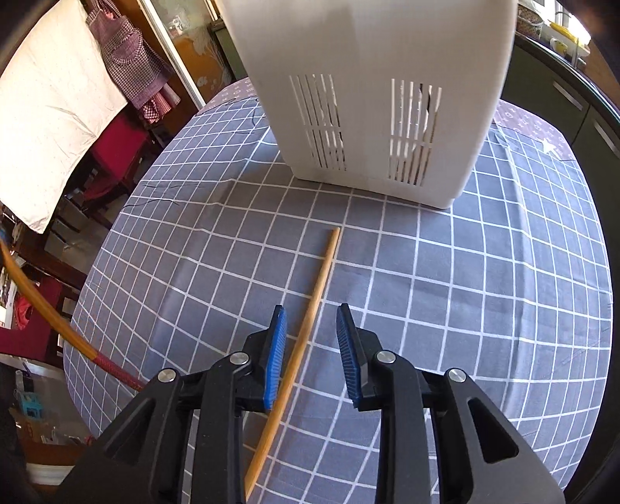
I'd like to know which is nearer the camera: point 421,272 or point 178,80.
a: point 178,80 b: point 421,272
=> b
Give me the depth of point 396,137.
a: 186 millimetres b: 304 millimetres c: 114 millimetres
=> c
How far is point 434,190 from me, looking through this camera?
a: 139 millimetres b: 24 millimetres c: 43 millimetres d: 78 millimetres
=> a
